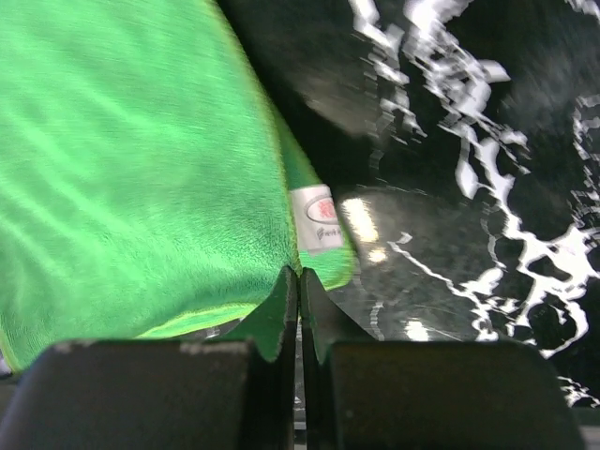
what depth is the spot at pixel (489, 228) at
Tell me briefly.
Maybe 16.0 centimetres.

Which of these is closer to the viewer: the green towel at (142, 159) or the white label at (319, 218)? Answer in a sentence.
The white label is the nearer one.

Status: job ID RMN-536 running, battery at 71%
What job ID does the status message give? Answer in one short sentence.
The job ID is RMN-536.

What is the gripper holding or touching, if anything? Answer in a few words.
A green cloth

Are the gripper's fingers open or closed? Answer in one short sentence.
The gripper's fingers are closed.

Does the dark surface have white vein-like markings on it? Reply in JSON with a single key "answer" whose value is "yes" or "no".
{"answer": "yes"}

distance from camera to the spot at pixel (492, 285)? Answer in a sentence.
It's about 17.3 centimetres away.

